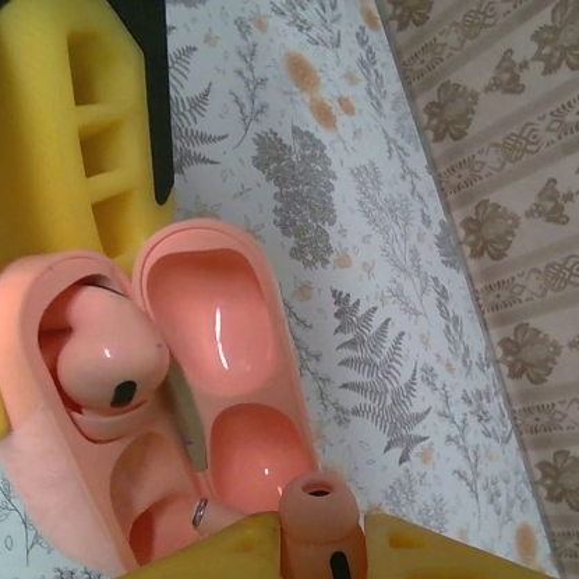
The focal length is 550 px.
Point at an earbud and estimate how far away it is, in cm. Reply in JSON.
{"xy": [108, 366], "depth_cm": 7.2}
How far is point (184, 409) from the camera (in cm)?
9.1
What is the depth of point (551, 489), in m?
0.596
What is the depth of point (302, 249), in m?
0.439
